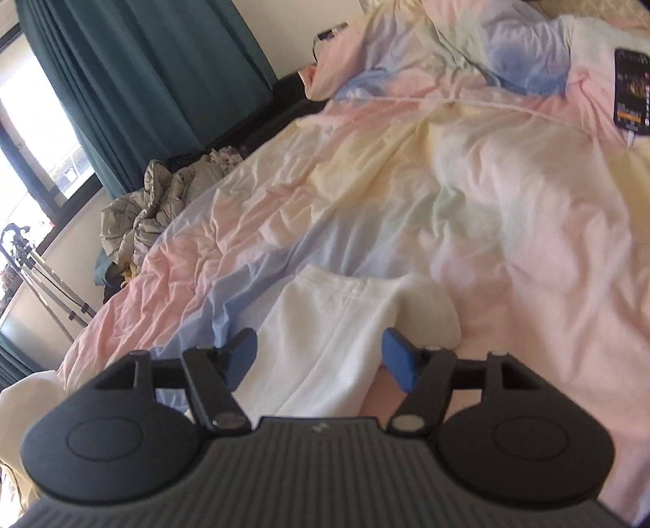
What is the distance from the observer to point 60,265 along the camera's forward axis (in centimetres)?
126.2

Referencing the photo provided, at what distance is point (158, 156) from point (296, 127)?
3.475 feet

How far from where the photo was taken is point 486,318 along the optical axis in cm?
22.3

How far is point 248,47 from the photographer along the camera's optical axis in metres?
1.54

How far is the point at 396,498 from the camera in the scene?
0.04 metres

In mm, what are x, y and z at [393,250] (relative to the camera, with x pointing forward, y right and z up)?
(325, 82, 13)

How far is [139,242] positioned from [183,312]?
2.733 feet

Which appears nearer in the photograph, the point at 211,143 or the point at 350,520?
the point at 350,520

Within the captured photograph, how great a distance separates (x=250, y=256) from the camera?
0.44 metres

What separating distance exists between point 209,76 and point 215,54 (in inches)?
6.33

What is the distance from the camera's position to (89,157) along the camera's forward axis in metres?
1.17

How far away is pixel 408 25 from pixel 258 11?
4.218 feet

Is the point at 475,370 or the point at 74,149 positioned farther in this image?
the point at 74,149

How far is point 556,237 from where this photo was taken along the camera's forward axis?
19.4 centimetres

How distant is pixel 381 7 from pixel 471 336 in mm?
866

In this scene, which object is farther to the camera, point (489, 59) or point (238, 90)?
point (238, 90)

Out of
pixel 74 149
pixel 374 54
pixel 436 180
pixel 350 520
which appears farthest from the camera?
pixel 74 149

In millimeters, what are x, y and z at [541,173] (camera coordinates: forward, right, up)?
(225, 214, 85)

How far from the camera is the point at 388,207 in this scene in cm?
38.8

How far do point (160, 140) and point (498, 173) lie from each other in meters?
1.66

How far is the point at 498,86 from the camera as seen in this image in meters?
0.49

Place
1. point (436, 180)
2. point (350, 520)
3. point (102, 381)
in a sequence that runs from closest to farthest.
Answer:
point (350, 520) < point (102, 381) < point (436, 180)

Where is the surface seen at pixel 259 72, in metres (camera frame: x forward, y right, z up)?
(1.670, -0.385, 1.238)
